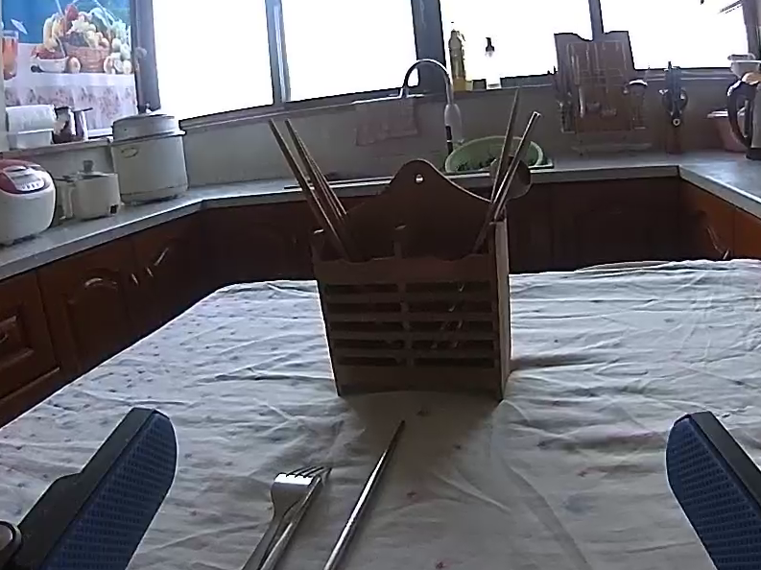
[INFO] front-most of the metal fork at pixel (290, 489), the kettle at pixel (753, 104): The metal fork
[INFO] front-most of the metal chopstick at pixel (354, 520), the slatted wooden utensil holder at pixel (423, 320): The metal chopstick
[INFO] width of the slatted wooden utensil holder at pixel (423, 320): 151mm
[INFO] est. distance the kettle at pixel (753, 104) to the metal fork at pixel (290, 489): 1603mm
